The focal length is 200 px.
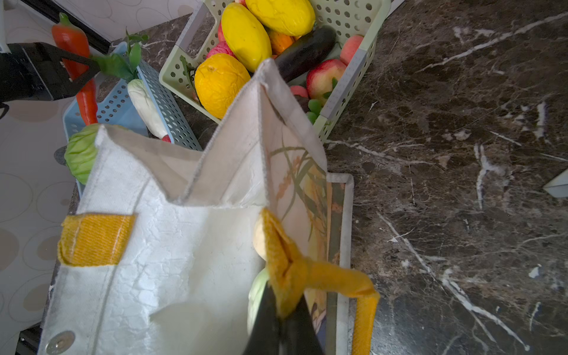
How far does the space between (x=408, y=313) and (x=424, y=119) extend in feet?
0.728

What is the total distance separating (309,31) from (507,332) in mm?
390

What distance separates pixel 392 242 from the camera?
0.246m

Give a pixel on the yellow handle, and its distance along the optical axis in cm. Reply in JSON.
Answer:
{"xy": [295, 270], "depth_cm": 7.4}

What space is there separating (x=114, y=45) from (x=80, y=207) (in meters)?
0.646

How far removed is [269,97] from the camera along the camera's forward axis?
96 millimetres

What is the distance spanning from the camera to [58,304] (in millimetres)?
157

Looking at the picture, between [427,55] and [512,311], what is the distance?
294mm

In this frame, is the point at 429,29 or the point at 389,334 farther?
the point at 429,29

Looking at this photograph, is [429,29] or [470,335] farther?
[429,29]

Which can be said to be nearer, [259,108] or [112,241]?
[259,108]

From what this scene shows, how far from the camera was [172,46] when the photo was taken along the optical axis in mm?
470

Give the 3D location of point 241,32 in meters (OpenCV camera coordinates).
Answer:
(-0.059, -0.185, 0.273)

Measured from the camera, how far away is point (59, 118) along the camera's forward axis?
20.81 inches

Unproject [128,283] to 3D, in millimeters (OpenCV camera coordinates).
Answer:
(-145, 94, 185)

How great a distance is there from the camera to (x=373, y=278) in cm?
24.6

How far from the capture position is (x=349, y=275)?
95 millimetres

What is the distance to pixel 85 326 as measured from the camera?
0.564ft
